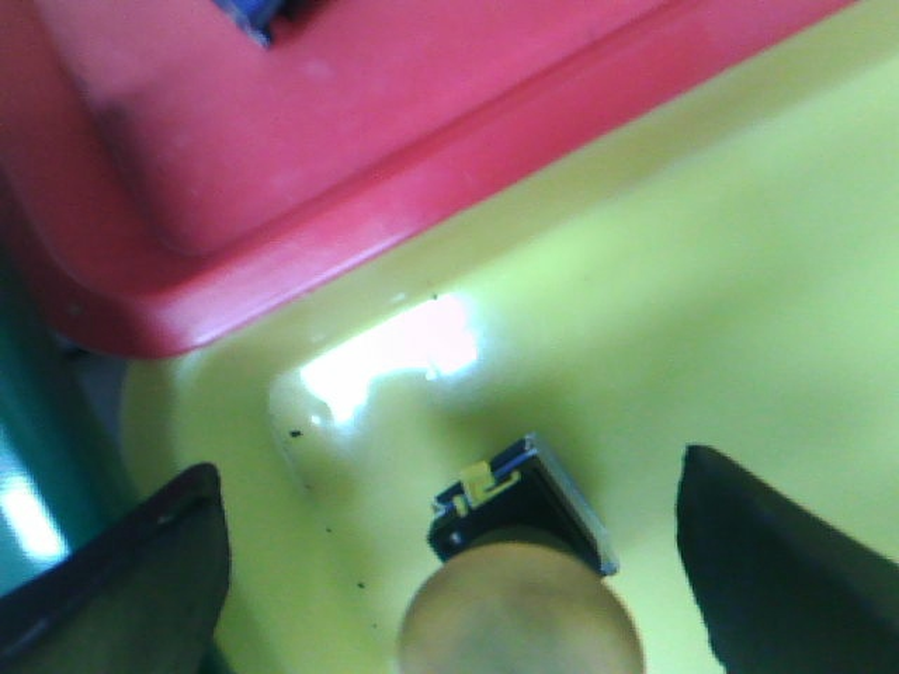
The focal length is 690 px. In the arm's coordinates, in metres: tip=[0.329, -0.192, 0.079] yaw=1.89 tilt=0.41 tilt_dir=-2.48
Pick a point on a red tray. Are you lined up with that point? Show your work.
Red tray: pixel (194, 176)
Spot straight below the gripper: (481, 467)
Error right in the picture ≈ -0.077 m
Error up in the picture ≈ 0.076 m
Picture right, in the arm's axes = (cos(yaw), sin(yaw)) = (cos(1.89), sin(1.89)) = (-0.314, 0.949)
Picture up, in the arm's axes = (-sin(yaw), cos(yaw)) = (-0.949, -0.314)
Move = error right × picture right + error up × picture up = -0.077 × (-0.314, 0.949) + 0.076 × (-0.949, -0.314) = (-0.048, -0.097) m
Target = tip + move = (0.329, -0.192) + (-0.048, -0.097) = (0.281, -0.289) m
Distance to move = √((-0.048)² + (-0.097)²) = 0.108 m
Lined up (within 0.02 m)? 0.108 ≥ 0.02, so no
